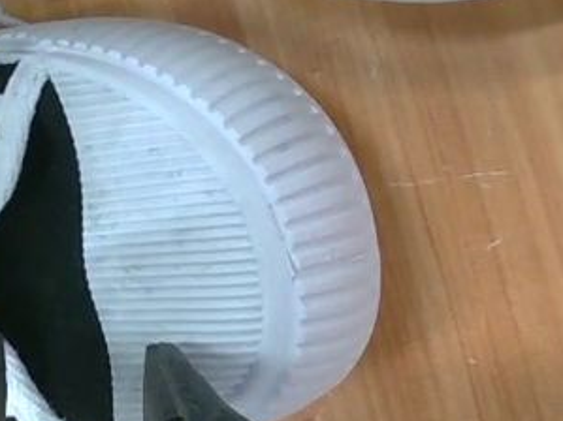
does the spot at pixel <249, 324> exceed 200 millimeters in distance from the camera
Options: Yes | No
No
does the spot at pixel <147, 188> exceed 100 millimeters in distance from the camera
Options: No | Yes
Yes
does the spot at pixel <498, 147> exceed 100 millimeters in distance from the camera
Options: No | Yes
Yes
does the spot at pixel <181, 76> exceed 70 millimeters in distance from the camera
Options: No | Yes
Yes
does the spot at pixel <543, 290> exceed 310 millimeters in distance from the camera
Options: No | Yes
No
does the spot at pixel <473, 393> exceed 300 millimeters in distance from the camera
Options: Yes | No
No
